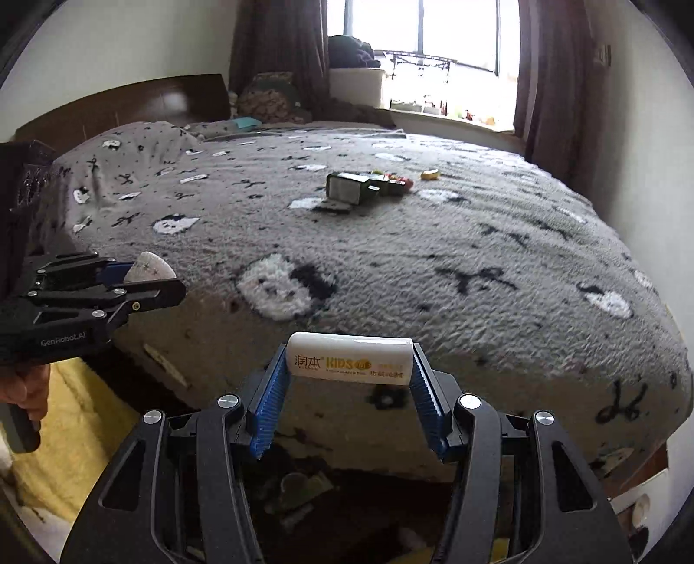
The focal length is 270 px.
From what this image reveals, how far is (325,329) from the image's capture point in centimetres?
20.6

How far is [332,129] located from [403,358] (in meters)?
1.412

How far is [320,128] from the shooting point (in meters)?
1.303

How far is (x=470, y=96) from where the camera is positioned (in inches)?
69.79

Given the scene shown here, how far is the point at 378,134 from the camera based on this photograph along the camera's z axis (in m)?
0.983

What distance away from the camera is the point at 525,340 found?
179 mm

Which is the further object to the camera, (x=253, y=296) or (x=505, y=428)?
(x=253, y=296)

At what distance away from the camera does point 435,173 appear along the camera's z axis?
525 millimetres

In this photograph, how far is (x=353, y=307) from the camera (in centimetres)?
21.7

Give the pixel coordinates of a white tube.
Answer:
(351, 359)

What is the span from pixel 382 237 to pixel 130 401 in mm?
612

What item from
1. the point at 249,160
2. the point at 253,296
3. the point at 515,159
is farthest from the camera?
the point at 515,159

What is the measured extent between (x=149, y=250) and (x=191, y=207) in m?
0.139

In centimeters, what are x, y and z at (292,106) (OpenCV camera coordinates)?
(-36.8, -124.2, 152.6)

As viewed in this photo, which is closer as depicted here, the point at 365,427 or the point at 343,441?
the point at 365,427

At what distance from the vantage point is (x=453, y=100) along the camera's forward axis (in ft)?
5.972

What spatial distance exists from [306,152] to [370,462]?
2.522 ft

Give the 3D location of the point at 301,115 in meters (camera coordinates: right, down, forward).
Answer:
(-0.303, -1.161, 1.542)
